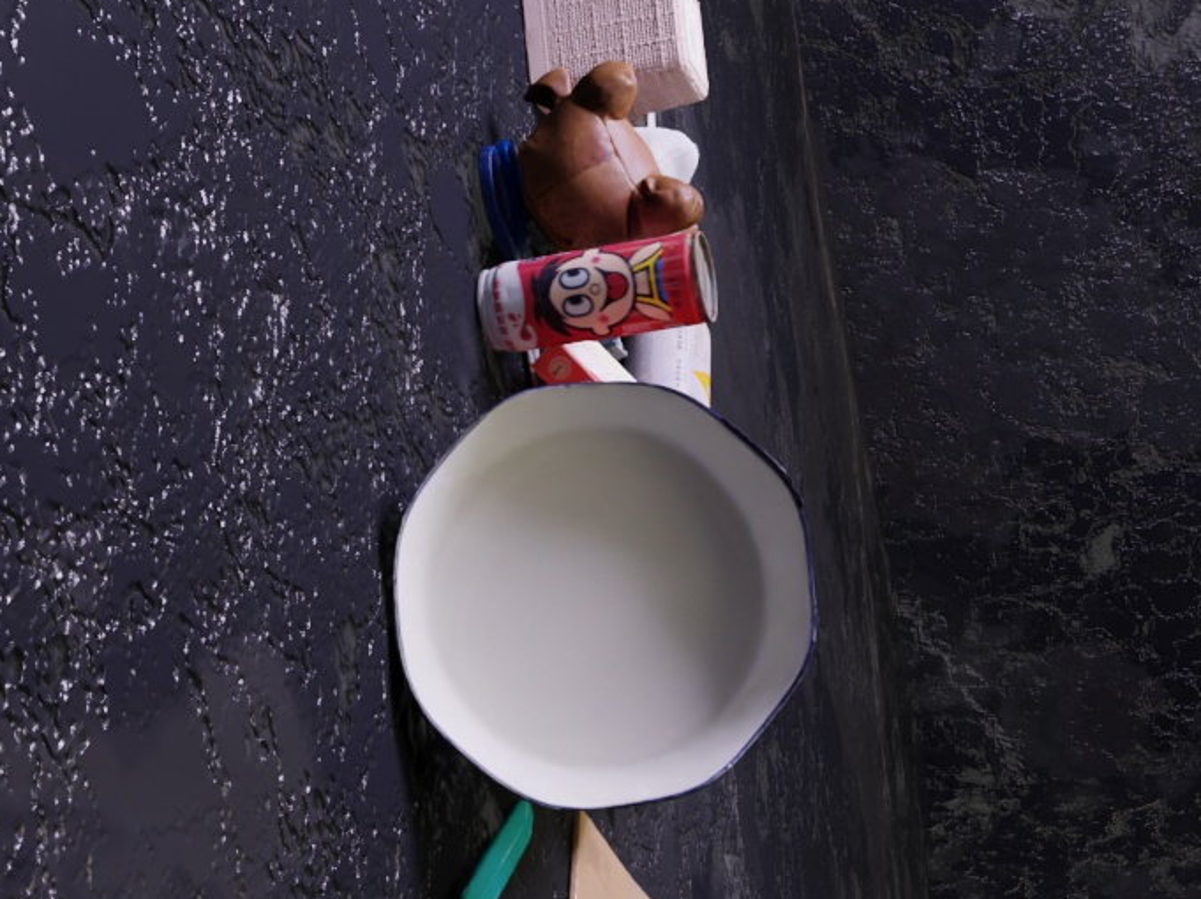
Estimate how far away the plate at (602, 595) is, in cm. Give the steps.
Opposite edges: (602, 383), (602, 810)
True size ≈ 20.7 cm
Apparent size = 810 − 383 = 427 px
Focal length ≈ 1620 px
Distance from the camera = focal length × true size ÷ apparent size = 1620 × 20.7 ÷ 427 = 78.5 cm
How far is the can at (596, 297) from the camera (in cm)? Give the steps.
Opposite edges: (477, 312), (715, 274)
True size ≈ 14.1 cm
Apparent size = √((715 − 477)² + (312 − 274)²) = 241 px
Distance from the camera = focal length × true size ÷ apparent size = 1620 × 14.1 ÷ 241 = 94.8 cm
